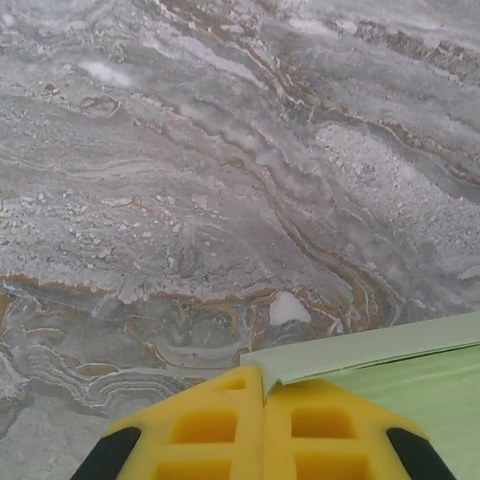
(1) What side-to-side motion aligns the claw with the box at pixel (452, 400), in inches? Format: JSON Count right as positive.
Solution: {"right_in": 2.1}
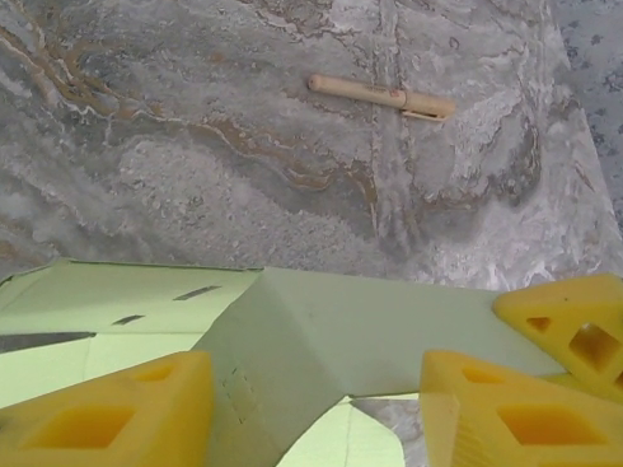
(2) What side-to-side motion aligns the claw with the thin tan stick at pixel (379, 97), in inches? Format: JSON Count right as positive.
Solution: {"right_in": 1.7}
